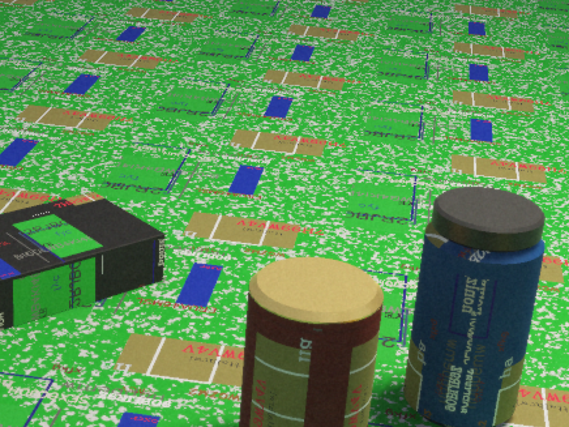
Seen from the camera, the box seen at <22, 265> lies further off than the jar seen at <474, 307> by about 113mm.
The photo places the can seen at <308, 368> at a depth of 639mm.
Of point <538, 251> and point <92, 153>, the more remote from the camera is point <92, 153>.
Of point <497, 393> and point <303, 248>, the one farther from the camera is point <303, 248>.
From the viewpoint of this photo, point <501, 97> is 1369mm away.
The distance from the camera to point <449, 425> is 730mm.
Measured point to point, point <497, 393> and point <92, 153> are 522mm apart.
